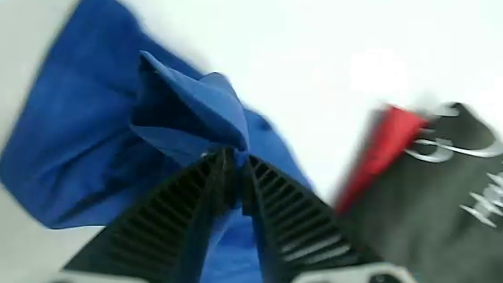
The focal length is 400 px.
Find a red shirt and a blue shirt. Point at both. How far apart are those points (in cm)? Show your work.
Red shirt: at (384, 149), depth ≈ 29.7 cm
Blue shirt: at (81, 114), depth ≈ 27.2 cm
Gap in the image plane ≈ 21.3 cm
Depth gap = 29.7 − 27.2 = 2.5 cm
Straight-line distance = √(gap in the image plane² + depth gap²) = √(21.3² + 2.5²) = 21.4 cm
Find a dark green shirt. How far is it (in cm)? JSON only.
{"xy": [451, 212], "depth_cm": 27.4}
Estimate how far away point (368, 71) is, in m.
0.320
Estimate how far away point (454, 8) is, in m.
0.344
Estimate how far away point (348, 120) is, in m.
0.310
